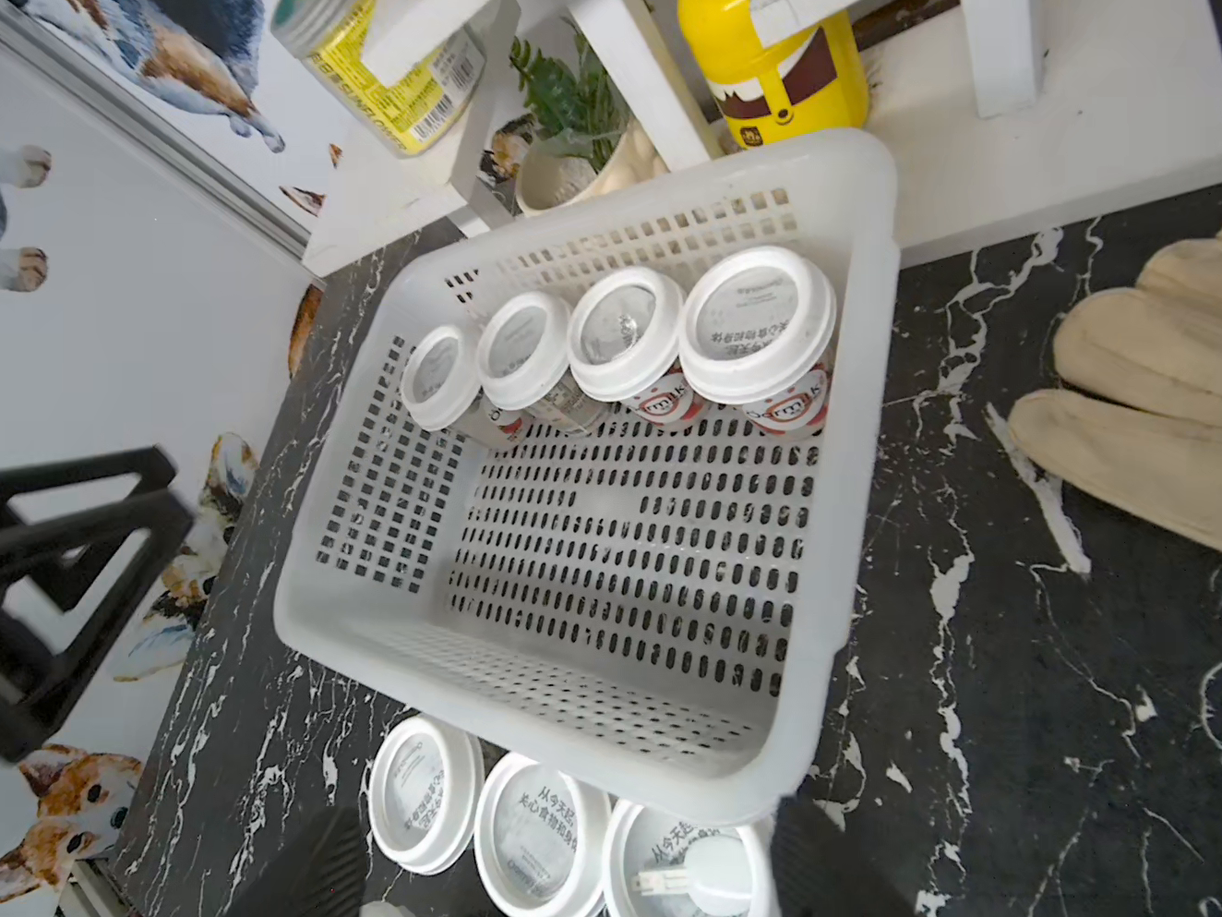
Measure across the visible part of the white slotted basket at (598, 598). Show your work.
Actual size ≈ 26.7 cm
Opposite edges: (521, 753), (688, 170)
Size in pixels = √((688 - 521)² + (753 - 170)²) = 606 px
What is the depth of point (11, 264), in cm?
64.2
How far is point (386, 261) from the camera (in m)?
0.756
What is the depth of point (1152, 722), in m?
0.221
